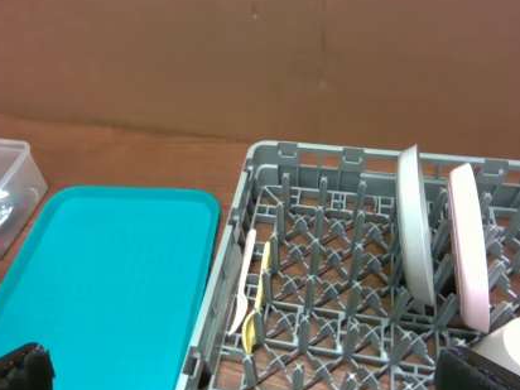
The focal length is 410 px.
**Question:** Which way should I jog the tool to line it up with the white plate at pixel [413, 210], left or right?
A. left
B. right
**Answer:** B

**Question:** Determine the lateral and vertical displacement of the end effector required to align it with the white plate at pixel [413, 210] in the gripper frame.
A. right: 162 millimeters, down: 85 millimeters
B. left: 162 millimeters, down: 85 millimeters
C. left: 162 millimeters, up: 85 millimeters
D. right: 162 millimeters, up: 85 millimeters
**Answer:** A

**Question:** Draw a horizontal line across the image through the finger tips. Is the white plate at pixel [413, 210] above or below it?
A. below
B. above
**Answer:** B

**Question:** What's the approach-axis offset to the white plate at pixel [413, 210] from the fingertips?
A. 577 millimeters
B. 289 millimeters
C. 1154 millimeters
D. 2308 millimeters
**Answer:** B

